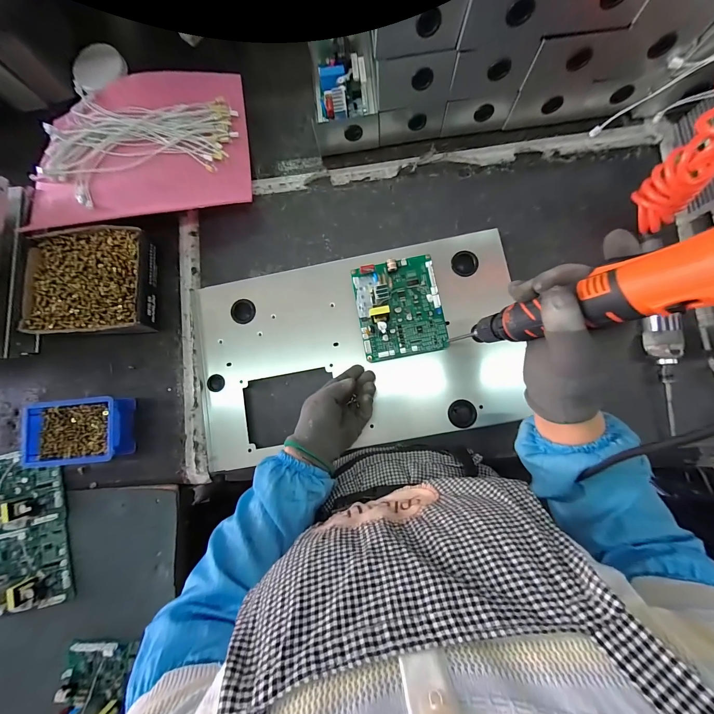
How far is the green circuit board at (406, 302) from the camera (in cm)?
46.9
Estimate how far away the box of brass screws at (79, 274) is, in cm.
52.8
